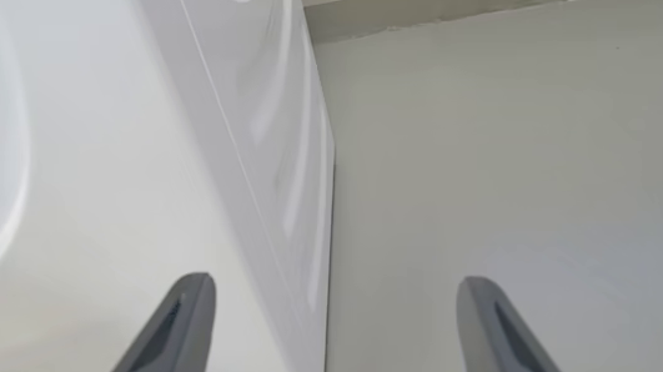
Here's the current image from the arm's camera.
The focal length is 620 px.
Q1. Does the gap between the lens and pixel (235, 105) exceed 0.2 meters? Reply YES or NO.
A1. YES.

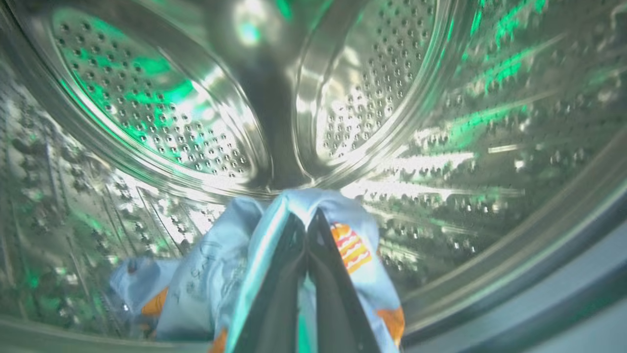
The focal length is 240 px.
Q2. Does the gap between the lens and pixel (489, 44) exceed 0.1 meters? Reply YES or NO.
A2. YES.

